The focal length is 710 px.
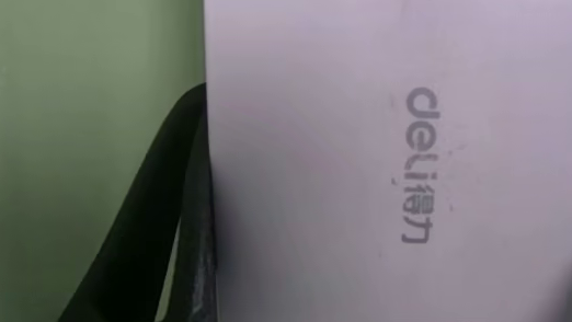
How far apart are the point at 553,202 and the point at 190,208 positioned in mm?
56

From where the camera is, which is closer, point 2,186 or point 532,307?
point 532,307

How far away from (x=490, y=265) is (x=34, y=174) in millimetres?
100

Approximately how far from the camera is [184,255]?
0.316 feet

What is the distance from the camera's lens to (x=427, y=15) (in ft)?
0.349

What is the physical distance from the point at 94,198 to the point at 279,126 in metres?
0.062

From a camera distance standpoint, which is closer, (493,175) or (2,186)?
(493,175)

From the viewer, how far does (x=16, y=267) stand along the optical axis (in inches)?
6.49

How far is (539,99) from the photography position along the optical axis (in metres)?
0.106

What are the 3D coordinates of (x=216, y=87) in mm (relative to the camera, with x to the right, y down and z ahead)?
(-11, -12, 114)

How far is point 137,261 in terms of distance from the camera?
9.7 centimetres

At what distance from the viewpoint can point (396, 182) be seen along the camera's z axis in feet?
0.368

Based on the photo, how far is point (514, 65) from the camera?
10.6cm

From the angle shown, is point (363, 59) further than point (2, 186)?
No

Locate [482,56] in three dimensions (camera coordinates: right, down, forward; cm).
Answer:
(3.0, -1.6, 10.6)

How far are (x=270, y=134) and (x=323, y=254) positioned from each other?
2.2 centimetres

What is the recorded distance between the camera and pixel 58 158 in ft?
0.518

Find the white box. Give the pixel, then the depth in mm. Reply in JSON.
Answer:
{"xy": [422, 6], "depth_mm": 106}
